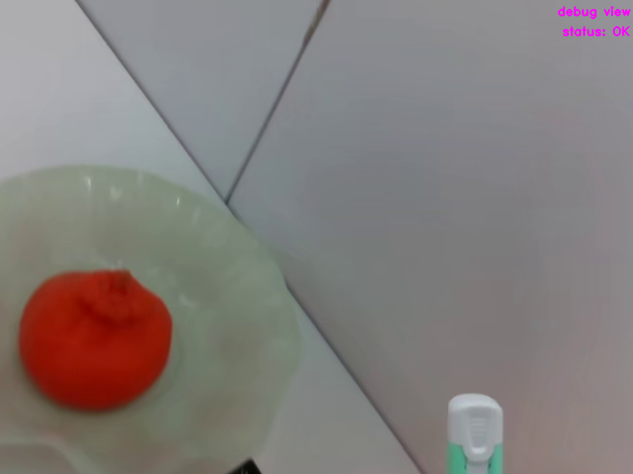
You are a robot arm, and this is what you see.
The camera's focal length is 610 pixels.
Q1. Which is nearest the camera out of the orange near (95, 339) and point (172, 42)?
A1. The orange near (95, 339)

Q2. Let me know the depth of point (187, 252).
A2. 44.0 centimeters

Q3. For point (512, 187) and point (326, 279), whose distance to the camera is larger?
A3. Point (326, 279)

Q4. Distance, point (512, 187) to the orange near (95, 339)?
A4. 24.8 centimeters

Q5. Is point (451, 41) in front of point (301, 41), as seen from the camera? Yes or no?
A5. Yes

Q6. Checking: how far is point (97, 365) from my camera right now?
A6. 33.7 centimeters

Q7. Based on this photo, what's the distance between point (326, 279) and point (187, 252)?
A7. 10.7 centimeters

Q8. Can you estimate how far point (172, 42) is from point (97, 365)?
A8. 31.2 centimeters

